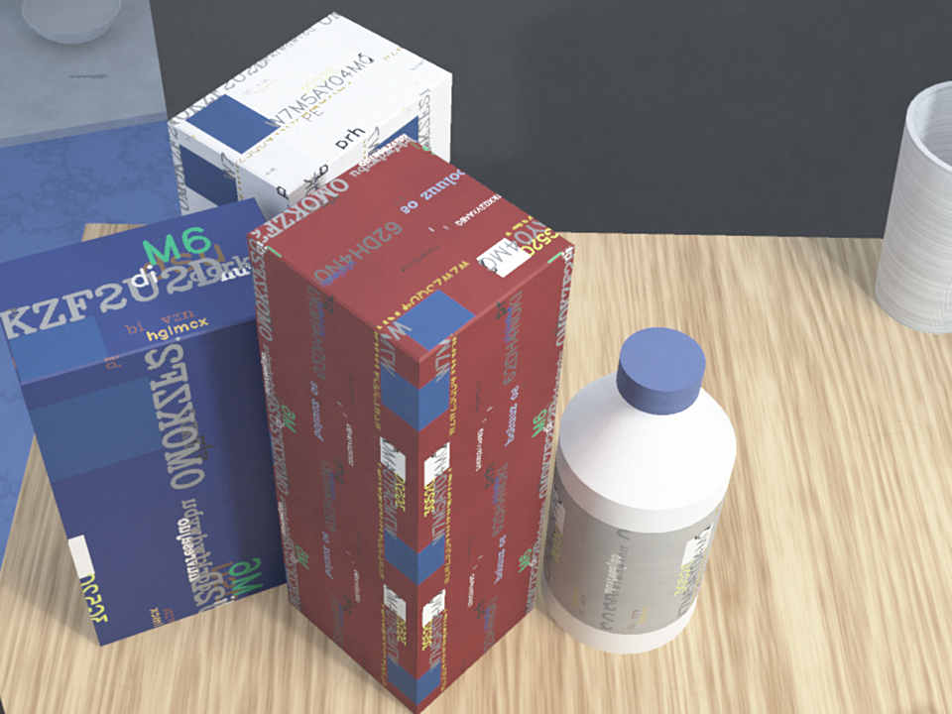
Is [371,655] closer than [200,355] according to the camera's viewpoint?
No

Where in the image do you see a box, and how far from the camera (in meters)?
[411,410], 0.435 meters

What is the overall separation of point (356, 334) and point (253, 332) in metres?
0.07

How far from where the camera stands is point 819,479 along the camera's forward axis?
0.66 meters

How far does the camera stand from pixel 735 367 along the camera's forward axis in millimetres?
701

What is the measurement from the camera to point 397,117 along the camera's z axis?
55.2 centimetres

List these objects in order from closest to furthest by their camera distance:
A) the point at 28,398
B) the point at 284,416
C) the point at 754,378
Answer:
the point at 28,398
the point at 284,416
the point at 754,378

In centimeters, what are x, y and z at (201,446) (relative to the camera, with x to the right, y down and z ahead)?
(-9.9, 3.2, 52.5)

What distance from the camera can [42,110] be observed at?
2069mm

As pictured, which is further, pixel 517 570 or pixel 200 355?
pixel 517 570

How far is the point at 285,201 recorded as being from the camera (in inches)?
20.59

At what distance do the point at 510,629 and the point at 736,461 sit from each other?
13.8 centimetres

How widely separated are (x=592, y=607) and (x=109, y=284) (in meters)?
0.23

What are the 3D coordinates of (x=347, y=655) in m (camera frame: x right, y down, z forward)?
(-0.052, 0.121, 0.590)

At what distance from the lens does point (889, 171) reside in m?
1.08

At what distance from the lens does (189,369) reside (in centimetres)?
49.4

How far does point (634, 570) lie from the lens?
549 mm

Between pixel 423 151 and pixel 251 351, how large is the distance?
0.09m
